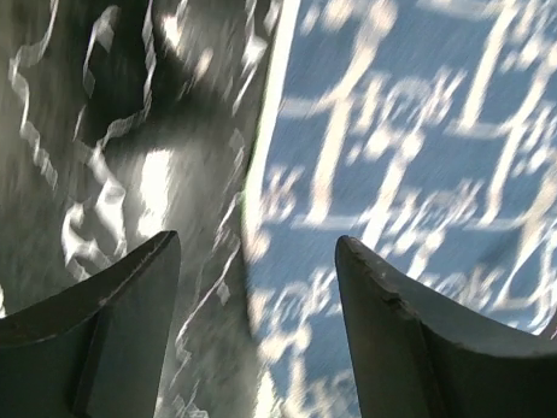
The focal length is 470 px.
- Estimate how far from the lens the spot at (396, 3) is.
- 19.8 centimetres
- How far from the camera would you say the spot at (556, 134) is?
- 27.4 centimetres
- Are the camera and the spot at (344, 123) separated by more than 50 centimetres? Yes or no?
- No
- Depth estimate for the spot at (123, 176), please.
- 18.7 centimetres
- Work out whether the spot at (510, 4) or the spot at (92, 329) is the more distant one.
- The spot at (510, 4)
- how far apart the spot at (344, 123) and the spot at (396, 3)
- 5.6 centimetres
